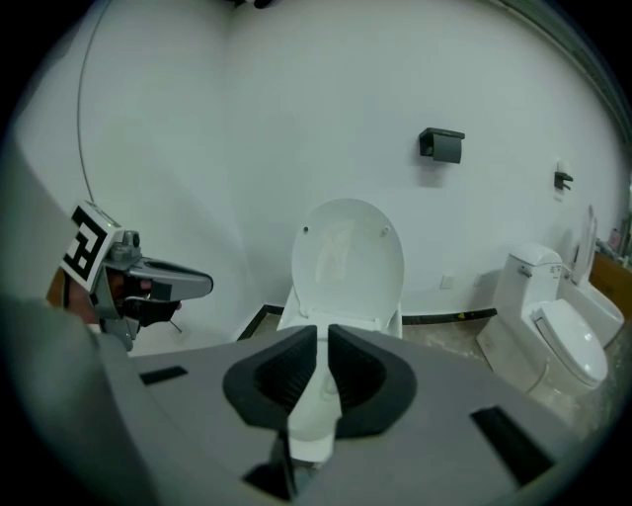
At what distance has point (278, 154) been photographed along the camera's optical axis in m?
0.657

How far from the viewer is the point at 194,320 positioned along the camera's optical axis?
554 millimetres

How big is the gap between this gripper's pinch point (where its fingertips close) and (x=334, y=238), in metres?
0.371

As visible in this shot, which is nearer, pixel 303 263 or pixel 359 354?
pixel 359 354

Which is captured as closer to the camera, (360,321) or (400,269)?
(400,269)

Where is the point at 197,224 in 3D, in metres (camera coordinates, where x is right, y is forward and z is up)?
(-0.593, 0.595, 0.126)

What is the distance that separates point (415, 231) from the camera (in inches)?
25.69

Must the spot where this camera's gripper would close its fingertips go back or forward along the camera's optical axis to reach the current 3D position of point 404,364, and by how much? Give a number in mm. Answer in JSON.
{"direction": "back", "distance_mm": 58}

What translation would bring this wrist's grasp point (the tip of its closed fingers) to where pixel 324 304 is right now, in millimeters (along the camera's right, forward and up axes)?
(20, 404, -138)

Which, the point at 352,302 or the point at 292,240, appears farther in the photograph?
the point at 292,240

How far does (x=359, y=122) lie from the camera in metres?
0.522

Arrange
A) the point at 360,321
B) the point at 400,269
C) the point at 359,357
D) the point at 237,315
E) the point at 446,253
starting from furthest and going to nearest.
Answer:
1. the point at 237,315
2. the point at 446,253
3. the point at 360,321
4. the point at 400,269
5. the point at 359,357

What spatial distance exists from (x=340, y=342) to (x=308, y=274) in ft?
1.421

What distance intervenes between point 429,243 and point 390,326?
491 millimetres

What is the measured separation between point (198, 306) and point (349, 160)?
3.280 ft

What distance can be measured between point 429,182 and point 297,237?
626mm

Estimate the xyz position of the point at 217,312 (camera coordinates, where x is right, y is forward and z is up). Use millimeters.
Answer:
(-578, 704, -347)

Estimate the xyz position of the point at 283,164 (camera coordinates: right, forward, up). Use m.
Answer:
(-0.184, 0.673, 0.432)

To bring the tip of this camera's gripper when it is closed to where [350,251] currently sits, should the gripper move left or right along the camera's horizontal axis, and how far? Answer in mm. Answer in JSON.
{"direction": "right", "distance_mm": 97}

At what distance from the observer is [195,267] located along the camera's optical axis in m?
0.589

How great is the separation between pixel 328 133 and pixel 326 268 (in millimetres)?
593

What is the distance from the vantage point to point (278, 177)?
0.705 m

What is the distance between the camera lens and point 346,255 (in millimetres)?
459

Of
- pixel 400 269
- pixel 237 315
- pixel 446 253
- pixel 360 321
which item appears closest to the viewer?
pixel 400 269

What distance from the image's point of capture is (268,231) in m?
0.846

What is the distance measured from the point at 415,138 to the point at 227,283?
1.215 meters

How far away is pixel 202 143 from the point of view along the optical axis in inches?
21.23
